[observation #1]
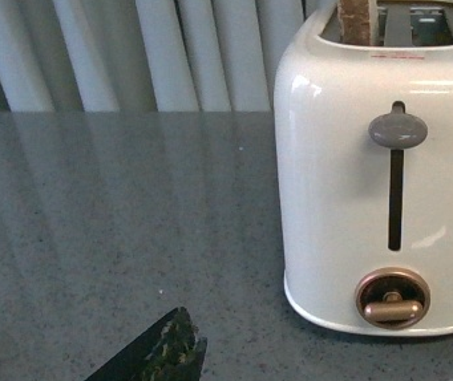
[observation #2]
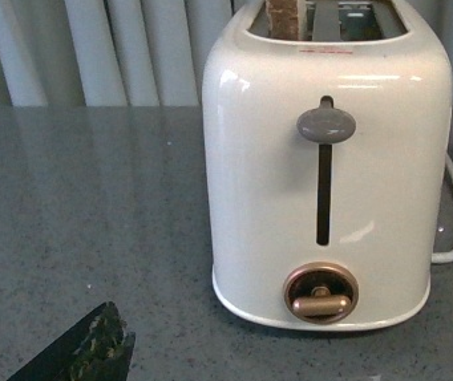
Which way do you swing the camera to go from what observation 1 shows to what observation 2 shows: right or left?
Right
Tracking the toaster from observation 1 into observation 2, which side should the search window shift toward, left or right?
Left
